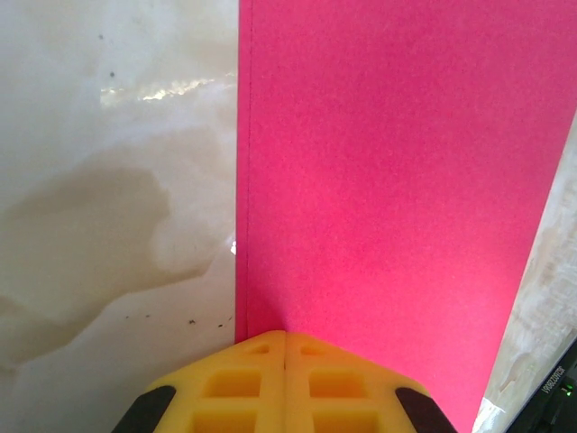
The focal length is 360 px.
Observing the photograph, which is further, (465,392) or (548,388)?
(548,388)

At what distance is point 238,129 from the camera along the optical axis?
0.221ft

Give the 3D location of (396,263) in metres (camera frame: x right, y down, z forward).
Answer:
(0.035, 0.014, 0.110)

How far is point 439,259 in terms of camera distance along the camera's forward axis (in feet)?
0.41

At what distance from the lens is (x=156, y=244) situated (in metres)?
0.06

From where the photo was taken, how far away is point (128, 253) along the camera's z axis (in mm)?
62

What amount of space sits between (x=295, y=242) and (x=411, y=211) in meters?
0.04

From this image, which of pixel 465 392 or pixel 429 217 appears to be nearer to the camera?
pixel 429 217

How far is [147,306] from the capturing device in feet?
0.22

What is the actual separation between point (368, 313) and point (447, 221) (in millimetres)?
44

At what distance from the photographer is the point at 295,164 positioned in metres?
0.08

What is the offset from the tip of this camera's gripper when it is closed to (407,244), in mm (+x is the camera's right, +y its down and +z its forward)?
(38, -27, 17)

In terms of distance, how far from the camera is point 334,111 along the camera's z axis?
0.252ft

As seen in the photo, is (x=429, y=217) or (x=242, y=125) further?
(x=429, y=217)

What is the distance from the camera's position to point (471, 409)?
0.706 feet

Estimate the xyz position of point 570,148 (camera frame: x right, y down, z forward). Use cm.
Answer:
(15.2, -3.8, 18.6)

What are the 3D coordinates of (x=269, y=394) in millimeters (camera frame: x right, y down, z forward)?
(-2, 30, 61)

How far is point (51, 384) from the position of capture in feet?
0.20

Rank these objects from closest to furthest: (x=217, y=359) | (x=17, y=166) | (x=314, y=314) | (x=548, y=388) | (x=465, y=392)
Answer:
(x=17, y=166) < (x=217, y=359) < (x=314, y=314) < (x=465, y=392) < (x=548, y=388)

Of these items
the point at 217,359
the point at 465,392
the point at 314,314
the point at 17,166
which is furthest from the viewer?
the point at 465,392

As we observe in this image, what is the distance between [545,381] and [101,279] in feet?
1.37

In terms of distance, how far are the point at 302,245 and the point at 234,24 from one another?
0.05 meters

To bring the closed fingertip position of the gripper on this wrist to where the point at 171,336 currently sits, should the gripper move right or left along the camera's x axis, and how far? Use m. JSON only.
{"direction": "left", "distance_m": 0.023}

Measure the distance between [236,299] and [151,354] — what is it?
2.0 cm

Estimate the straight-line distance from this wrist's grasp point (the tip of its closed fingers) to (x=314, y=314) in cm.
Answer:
1.2

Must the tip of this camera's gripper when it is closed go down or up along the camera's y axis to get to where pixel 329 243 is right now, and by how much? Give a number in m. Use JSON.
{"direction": "up", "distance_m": 0.028}

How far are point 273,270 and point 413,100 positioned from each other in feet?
0.18
